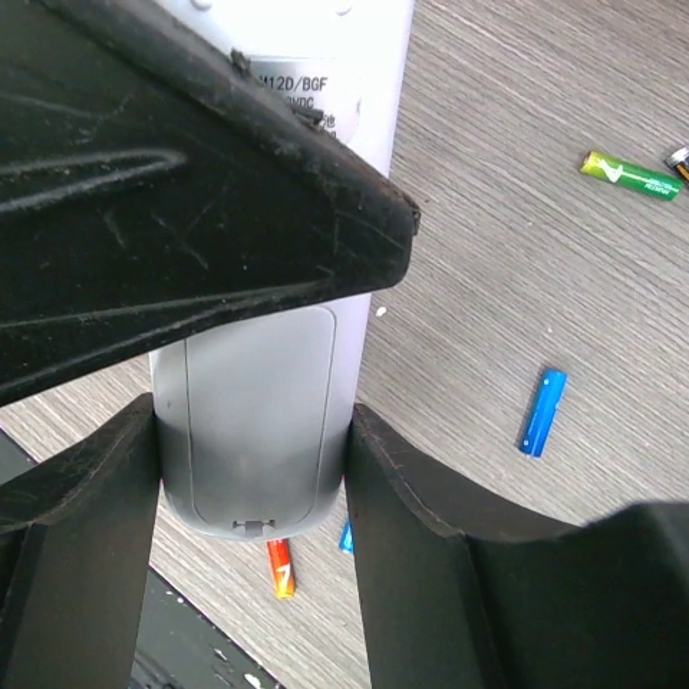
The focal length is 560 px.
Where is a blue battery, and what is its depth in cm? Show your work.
Location: (553, 383)
Opposite edges: (528, 454), (557, 370)
Size in the image = √((557 − 528)² + (454 − 370)²) = 89 px
Physical size ≈ 4.2 cm
Distance = focal length × physical size ÷ size in the image = 560 × 4.2 ÷ 89 = 26.4 cm
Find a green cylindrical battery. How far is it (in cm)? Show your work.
Location: (600, 165)
Opposite edges: (584, 160), (678, 192)
Size in the image = √((678 − 584)² + (192 − 160)²) = 99 px
Physical size ≈ 4.3 cm
Distance = focal length × physical size ÷ size in the image = 560 × 4.3 ÷ 99 = 24.3 cm
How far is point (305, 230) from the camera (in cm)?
7.5
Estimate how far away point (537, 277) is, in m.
0.274
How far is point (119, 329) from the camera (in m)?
0.077
